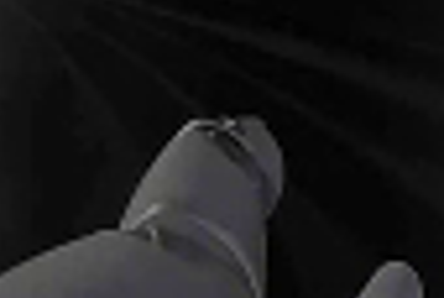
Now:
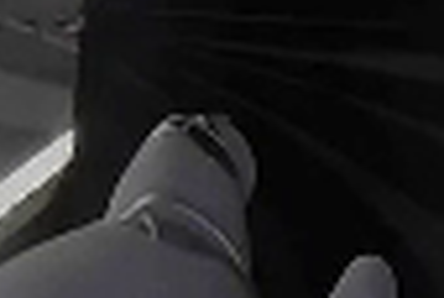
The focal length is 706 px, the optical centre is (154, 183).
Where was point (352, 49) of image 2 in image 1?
[234, 21]
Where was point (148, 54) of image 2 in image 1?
out of view
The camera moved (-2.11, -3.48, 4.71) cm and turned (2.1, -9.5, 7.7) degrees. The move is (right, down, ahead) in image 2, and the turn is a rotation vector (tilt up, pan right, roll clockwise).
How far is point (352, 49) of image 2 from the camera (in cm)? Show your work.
Same point in image 1: (234, 21)
Lens distortion: too large to triangulate
Depth ≈ 113.6 cm
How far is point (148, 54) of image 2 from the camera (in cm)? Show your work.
Same point in image 1: out of view, so can't triangulate
Depth ≈ 142.8 cm
